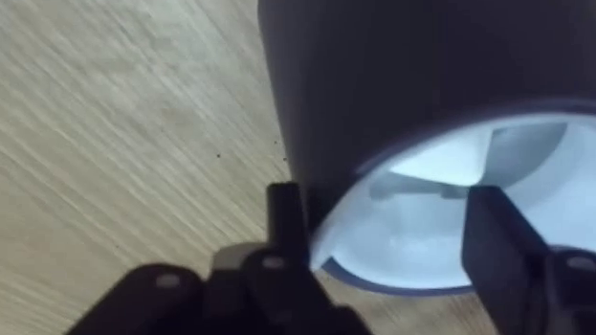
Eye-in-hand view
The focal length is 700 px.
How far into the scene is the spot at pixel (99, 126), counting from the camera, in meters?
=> 0.253
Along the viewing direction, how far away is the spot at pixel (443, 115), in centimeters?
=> 14.3
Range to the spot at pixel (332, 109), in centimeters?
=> 15.9
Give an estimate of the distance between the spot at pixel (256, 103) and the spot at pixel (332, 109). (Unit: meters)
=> 0.099
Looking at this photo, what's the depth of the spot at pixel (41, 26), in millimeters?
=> 211
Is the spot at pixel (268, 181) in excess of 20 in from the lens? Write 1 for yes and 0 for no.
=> 0
